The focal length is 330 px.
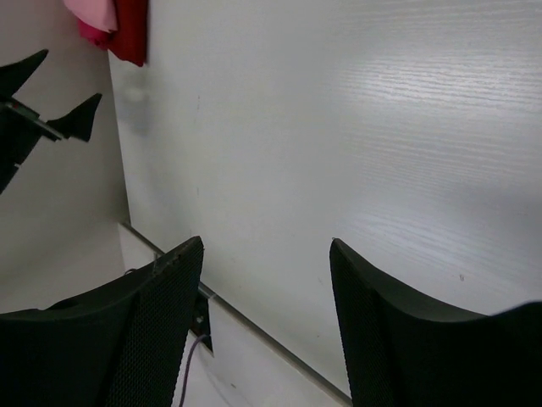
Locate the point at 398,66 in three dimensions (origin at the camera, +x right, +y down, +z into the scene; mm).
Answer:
(90, -101, 248)

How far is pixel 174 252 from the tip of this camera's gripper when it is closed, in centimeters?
4.2

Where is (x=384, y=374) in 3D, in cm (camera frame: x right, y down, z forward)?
(2.3, 3.8, 7.2)

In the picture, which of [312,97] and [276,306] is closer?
[312,97]

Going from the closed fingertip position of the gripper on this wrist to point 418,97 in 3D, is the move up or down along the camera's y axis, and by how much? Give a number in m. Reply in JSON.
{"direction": "up", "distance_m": 0.095}

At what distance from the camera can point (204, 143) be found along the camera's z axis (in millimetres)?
464

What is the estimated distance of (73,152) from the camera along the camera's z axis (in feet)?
2.286

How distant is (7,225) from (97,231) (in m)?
0.171

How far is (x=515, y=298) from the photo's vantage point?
0.740 ft

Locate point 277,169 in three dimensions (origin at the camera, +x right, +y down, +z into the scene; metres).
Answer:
(-0.001, -0.035, 0.368)

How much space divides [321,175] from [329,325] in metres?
0.167

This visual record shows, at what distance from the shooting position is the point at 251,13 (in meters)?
0.343

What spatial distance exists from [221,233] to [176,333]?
37.7cm

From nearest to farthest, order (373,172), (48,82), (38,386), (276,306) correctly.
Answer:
1. (38,386)
2. (373,172)
3. (276,306)
4. (48,82)

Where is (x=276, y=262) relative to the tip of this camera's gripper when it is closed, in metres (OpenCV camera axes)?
(0.003, 0.056, 0.258)

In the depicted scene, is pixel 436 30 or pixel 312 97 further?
pixel 312 97

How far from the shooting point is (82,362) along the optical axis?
0.060 meters

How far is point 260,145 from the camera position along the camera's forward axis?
14.97 inches

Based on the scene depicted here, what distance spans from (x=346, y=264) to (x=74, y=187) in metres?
0.768

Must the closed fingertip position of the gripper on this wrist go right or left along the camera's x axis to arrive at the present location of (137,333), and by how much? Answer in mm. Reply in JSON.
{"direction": "left", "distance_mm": 29}

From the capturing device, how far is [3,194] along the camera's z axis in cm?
63.4

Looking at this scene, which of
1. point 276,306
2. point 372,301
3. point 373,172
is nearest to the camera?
point 372,301

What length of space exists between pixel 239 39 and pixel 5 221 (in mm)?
612

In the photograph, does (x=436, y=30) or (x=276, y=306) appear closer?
(x=436, y=30)

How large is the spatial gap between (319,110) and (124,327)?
27.1 centimetres

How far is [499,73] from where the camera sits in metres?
0.204

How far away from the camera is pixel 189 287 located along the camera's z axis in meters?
0.125
